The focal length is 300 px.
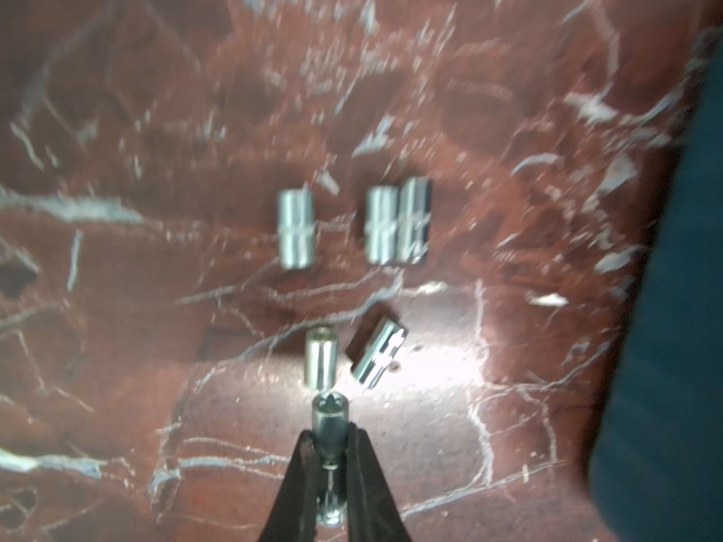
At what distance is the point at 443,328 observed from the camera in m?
0.128

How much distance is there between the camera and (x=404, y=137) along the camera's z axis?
11.0cm

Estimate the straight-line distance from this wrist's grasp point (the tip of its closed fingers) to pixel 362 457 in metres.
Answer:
0.019

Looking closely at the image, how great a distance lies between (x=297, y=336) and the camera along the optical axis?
0.120m

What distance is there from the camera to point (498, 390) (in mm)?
138

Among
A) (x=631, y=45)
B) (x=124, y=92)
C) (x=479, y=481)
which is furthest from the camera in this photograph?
(x=479, y=481)

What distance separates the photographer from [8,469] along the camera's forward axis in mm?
114

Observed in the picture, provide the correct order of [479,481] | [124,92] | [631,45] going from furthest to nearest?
[479,481] → [631,45] → [124,92]

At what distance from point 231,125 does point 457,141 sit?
0.080 meters

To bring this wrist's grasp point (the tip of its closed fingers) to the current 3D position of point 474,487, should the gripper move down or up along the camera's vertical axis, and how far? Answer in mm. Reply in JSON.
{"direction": "down", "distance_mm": 45}

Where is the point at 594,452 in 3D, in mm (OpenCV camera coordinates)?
(100, 74, 143)

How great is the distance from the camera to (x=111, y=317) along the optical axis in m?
0.107

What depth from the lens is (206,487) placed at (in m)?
0.129

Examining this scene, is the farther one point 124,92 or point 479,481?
point 479,481

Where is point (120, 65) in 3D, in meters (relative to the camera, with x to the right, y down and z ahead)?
(-0.079, -0.063, 0.091)

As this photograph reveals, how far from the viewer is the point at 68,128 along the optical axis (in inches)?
3.64

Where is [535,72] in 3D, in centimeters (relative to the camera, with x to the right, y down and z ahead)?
(5.9, -6.5, 11.2)

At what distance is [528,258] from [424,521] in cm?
12.4

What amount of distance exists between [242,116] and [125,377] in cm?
10.5

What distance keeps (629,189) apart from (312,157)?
121 mm

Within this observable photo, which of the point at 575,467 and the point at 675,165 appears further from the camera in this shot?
the point at 575,467

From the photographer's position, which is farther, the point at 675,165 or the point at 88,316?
the point at 675,165

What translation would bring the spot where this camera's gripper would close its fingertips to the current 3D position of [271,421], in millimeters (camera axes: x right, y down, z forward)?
(-29, 9, 31)

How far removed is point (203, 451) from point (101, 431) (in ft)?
0.139

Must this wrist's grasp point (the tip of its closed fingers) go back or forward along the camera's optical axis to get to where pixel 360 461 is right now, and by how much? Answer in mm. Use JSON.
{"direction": "back", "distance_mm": 17}

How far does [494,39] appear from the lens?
0.107 metres

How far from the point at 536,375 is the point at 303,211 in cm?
11.8
